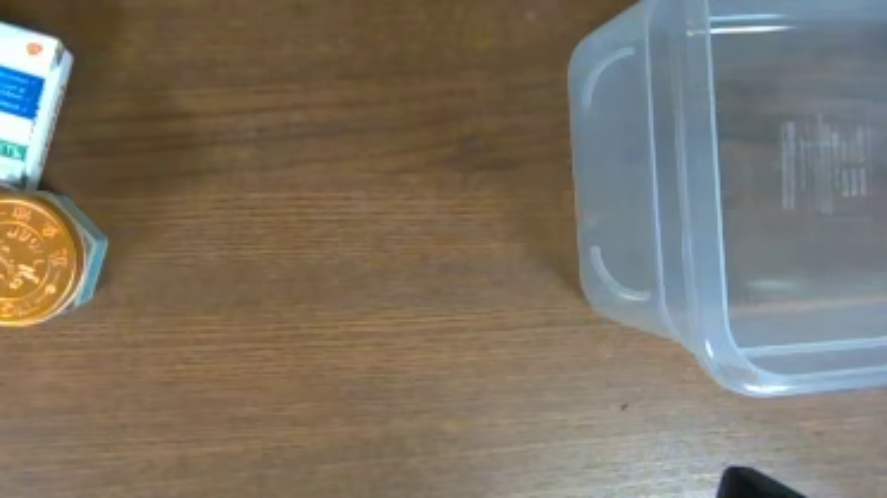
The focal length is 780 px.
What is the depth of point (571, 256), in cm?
30.6
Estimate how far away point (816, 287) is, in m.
0.319
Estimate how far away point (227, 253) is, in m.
0.288
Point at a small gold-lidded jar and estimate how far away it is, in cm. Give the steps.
Location: (22, 241)
Opposite edges: (26, 194), (26, 325)
Size in pixels = 325 - 194 = 131 px
Physical size: about 3.9 cm
Distance from the camera = focal length * physical size / size in pixels = 780 * 3.9 / 131 = 23.2 cm
